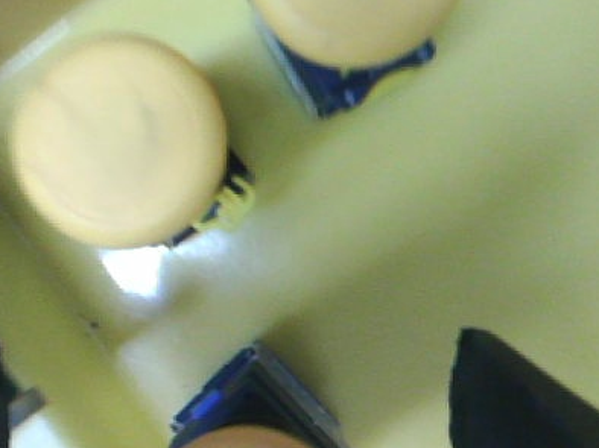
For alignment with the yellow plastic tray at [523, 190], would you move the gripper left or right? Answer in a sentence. The answer is right.
